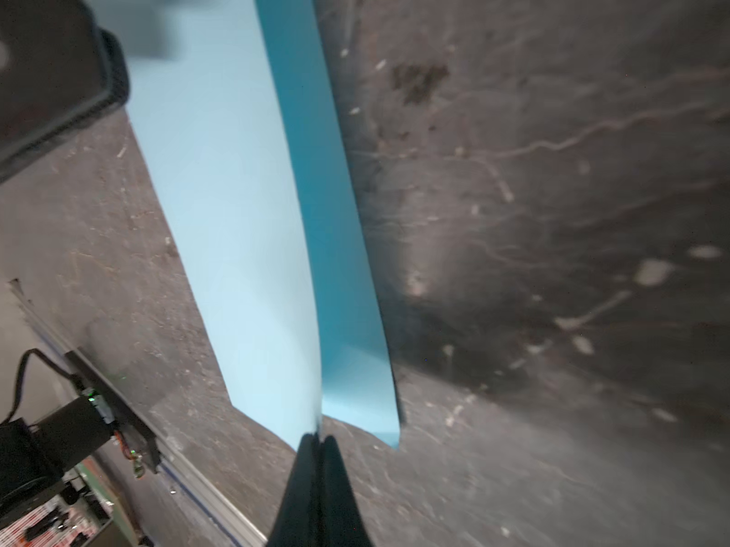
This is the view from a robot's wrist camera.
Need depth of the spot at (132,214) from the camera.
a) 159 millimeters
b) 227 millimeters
a)
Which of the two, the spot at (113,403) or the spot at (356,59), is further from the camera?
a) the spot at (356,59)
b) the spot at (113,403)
b)
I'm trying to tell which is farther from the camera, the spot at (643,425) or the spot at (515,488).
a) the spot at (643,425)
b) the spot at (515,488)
b)
